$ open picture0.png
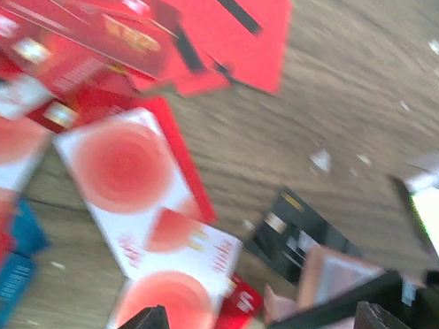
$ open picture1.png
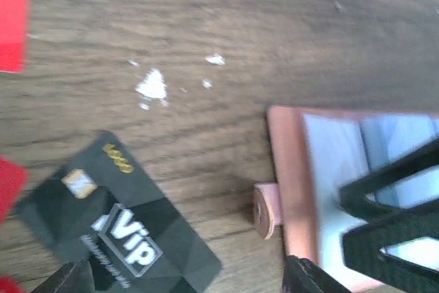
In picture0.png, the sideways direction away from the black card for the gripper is left.
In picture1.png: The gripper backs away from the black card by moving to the right.
